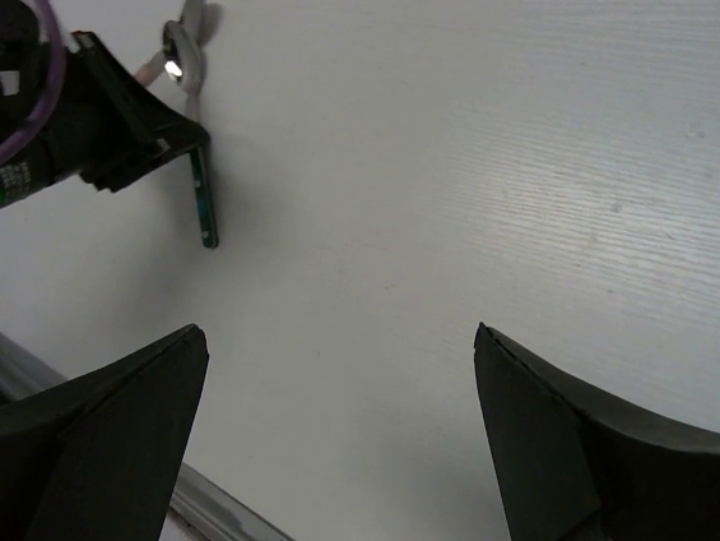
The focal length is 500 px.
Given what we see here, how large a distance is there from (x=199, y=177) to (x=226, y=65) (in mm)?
106

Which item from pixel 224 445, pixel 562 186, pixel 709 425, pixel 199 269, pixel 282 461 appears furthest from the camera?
pixel 199 269

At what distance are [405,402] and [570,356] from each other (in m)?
0.108

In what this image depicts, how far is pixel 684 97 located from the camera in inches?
10.86

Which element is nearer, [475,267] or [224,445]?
[475,267]

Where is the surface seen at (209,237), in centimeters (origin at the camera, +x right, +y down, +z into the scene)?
(-12.6, -2.7, 41.9)

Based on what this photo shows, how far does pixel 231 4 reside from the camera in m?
0.449

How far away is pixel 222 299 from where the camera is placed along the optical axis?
416mm

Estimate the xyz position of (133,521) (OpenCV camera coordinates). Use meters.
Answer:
(-0.047, 0.051, 0.101)

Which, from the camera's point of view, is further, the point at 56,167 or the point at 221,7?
the point at 221,7

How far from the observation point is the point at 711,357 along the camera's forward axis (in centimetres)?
25.6

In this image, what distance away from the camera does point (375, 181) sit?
361mm

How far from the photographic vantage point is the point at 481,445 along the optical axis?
30.5 centimetres

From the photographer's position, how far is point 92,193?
514 millimetres

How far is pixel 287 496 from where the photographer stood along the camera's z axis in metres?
0.365

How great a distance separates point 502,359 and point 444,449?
8.52 inches

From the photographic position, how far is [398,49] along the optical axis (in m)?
0.364

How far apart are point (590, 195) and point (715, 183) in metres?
0.061

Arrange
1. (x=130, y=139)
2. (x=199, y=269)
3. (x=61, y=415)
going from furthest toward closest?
1. (x=199, y=269)
2. (x=130, y=139)
3. (x=61, y=415)

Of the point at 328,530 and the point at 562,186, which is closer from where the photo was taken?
the point at 562,186

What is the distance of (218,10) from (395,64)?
0.655 feet

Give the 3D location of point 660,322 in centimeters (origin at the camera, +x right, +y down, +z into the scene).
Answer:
(16.4, 2.8, 26.8)

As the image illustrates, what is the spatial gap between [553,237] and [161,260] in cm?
33.7
